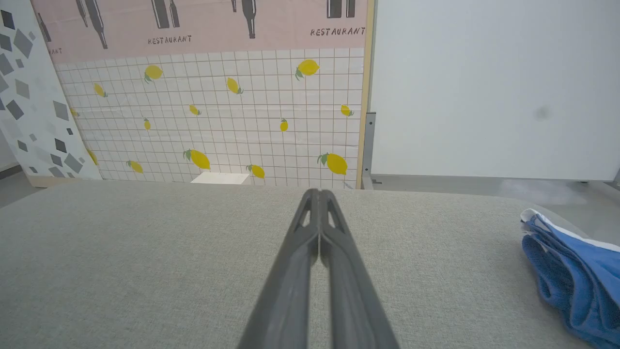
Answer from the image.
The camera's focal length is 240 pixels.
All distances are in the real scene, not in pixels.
A straight line from the point at (546, 199) to the point at (357, 98) would be 100.9 cm long.
The point at (546, 199) appears at a camera distance of 105.1 cm.
The distance from the camera to the point at (184, 97) is 92.7 cm.
Of the two, the point at (357, 98) and the point at (125, 144), the farther is the point at (125, 144).
